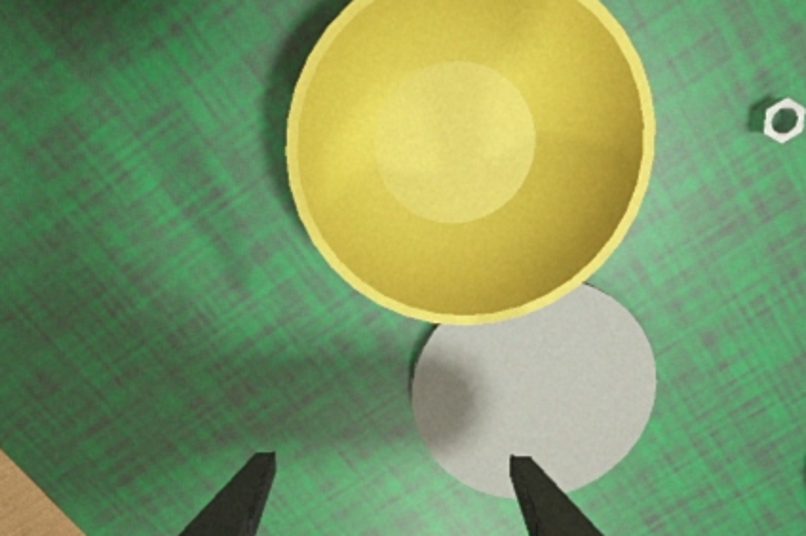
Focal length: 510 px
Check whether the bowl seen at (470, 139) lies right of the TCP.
yes
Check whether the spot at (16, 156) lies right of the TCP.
no
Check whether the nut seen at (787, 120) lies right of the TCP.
yes
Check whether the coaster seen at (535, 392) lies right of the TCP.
yes
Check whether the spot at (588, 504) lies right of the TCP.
yes
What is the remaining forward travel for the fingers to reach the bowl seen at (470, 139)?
Moving straight along its axis, the tool tip reaches the level of the bowl seen at (470, 139) after 30 mm.
